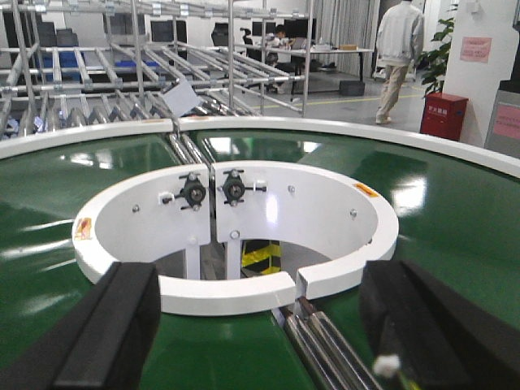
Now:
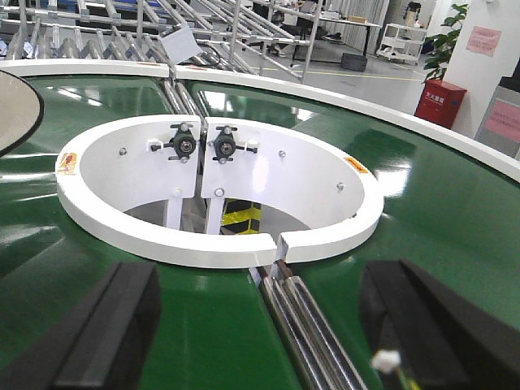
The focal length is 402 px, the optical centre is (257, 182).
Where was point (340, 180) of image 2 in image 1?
[352, 207]
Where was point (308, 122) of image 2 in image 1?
[314, 153]
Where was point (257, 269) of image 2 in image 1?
[279, 309]
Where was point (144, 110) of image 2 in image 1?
[153, 165]
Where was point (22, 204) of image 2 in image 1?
[43, 274]
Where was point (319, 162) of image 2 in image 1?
[329, 191]
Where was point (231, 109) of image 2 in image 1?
[237, 151]
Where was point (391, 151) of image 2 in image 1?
[399, 170]
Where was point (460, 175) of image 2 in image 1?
[473, 185]
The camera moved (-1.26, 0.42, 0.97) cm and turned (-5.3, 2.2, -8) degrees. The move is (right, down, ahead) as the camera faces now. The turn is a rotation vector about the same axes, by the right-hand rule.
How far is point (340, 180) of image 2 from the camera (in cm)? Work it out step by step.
Same point in image 1: (352, 207)
Lens distortion: small
Without the rotation = (352, 207) rotated by (5.3, -2.2, 8) degrees = (334, 182)
Shift in x = 334 - 340 = -6 px, too small to triangulate
Estimated depth: about 97.5 cm
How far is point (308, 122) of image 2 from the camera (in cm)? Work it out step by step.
Same point in image 1: (314, 153)
Lens distortion: small
Without the rotation = (314, 153) rotated by (5.3, -2.2, 8) degrees = (305, 123)
Shift in x = 305 - 308 = -3 px, too small to triangulate
Estimated depth: about 133.5 cm
